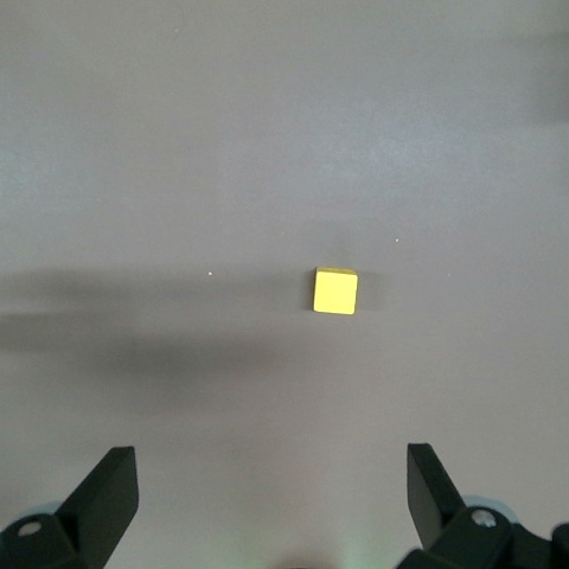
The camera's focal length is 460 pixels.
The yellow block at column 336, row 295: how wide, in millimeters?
It's about 49mm across.

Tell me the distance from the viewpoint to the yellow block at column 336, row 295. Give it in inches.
The yellow block at column 336, row 295 sits about 22.1in away.

